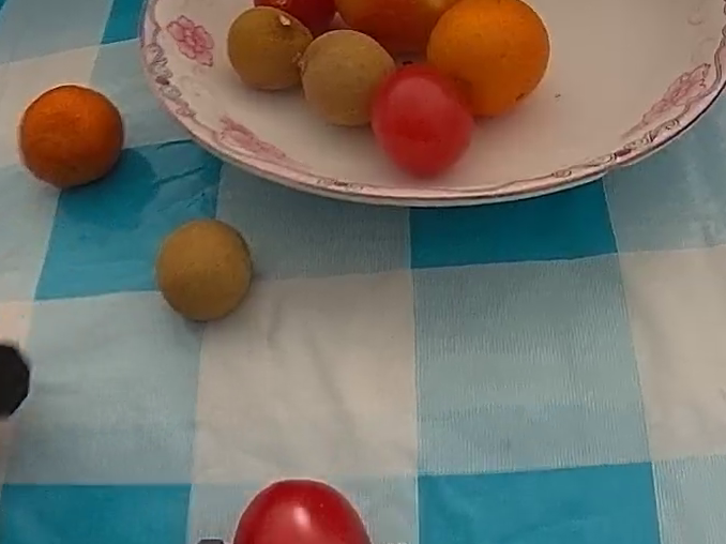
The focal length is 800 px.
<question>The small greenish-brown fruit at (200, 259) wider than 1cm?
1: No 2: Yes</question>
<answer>2: Yes</answer>
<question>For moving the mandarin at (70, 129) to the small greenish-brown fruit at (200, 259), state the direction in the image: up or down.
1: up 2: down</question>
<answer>2: down</answer>
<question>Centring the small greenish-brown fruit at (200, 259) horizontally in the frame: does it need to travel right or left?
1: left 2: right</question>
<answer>2: right</answer>
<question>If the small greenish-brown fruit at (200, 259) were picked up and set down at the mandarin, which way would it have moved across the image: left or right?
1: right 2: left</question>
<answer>2: left</answer>
